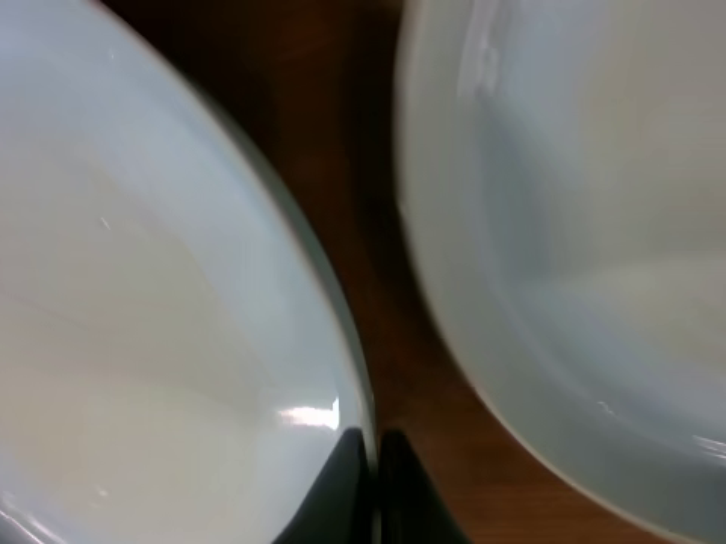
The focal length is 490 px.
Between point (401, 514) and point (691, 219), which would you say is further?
point (691, 219)

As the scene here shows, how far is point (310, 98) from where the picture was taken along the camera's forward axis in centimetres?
11.0

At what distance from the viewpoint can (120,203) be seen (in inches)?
4.08

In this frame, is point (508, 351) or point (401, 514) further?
point (508, 351)

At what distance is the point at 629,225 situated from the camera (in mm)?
104

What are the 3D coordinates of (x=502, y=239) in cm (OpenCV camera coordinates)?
(3.1, -0.7, 10.9)

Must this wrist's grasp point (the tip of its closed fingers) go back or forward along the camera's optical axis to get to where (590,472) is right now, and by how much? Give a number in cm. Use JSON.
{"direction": "forward", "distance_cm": 2.9}

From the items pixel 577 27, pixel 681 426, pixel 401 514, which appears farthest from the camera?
pixel 681 426

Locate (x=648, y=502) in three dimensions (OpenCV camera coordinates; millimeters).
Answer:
(73, 59, 123)

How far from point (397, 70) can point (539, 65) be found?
2.9cm

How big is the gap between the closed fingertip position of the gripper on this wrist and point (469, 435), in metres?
0.045

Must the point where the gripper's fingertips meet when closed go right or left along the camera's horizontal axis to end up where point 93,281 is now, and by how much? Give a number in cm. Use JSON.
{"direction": "left", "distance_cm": 6.2}

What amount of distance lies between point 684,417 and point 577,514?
1.53 inches

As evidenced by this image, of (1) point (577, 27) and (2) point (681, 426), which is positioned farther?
(2) point (681, 426)

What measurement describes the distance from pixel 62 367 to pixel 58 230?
0.112ft

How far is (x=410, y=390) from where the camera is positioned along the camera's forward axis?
0.129m

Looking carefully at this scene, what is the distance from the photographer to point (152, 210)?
0.336 ft

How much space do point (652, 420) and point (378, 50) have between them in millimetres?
109

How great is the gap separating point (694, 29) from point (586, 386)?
8.0cm

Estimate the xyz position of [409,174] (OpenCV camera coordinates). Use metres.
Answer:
(0.010, -0.021, 0.108)

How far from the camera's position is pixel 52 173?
0.106 m

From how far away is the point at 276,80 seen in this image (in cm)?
11.0

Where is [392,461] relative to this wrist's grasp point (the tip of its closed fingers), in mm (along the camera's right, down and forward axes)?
(3, -5, -18)

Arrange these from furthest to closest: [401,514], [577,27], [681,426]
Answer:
[681,426]
[577,27]
[401,514]

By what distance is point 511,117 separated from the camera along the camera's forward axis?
0.103 meters

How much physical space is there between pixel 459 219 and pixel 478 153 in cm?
1.5

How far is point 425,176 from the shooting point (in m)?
0.107
